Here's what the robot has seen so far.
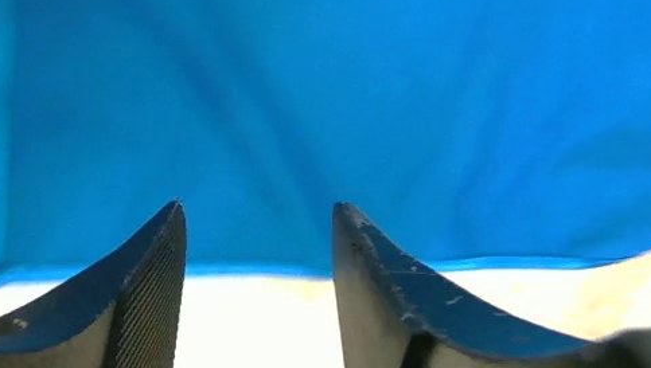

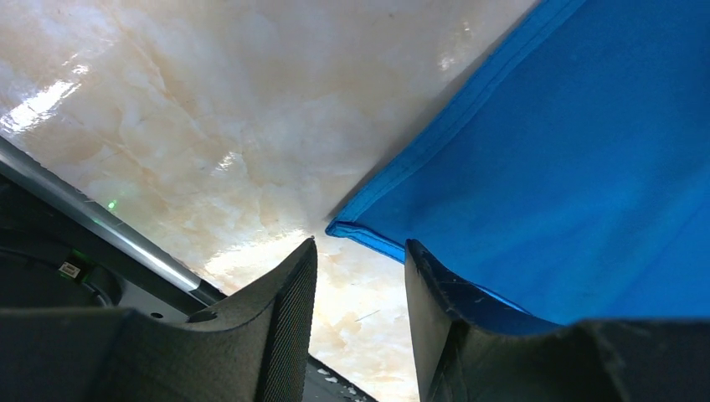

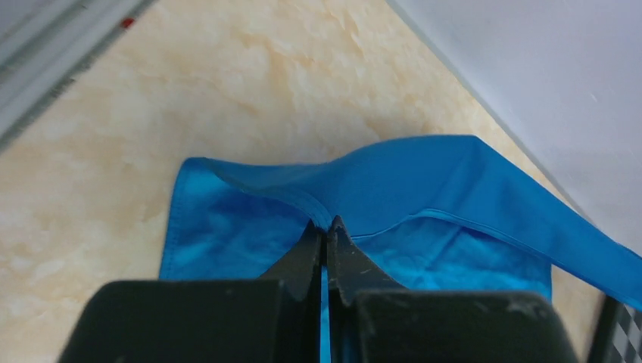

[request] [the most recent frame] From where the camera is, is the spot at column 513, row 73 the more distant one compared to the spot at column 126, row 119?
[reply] Yes.
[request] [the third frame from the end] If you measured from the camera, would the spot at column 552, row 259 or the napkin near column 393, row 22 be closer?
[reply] The napkin near column 393, row 22.
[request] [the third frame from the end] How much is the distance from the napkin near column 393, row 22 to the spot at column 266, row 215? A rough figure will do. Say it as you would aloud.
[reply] Four inches.
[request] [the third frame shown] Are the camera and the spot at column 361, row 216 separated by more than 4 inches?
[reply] Yes.
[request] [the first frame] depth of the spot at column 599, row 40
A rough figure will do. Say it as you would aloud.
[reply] Fourteen inches.
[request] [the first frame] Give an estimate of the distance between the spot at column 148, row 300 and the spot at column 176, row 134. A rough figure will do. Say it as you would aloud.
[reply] Six inches.
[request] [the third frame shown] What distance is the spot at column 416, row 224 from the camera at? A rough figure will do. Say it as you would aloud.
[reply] Thirteen inches.
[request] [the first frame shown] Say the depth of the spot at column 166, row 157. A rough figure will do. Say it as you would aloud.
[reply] Ten inches.
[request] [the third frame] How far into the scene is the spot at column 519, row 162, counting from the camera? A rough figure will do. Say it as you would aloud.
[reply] Seventeen inches.
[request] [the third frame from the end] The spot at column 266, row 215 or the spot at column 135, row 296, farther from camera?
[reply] The spot at column 266, row 215.
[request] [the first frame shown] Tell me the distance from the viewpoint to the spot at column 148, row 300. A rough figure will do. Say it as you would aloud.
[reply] Four inches.
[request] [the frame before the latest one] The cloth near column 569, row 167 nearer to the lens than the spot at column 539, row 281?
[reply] Yes.
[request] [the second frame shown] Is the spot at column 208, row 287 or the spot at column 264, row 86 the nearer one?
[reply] The spot at column 264, row 86.
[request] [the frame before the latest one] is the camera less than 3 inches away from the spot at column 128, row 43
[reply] No.
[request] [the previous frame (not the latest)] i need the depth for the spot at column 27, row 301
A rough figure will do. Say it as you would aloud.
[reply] Five inches.
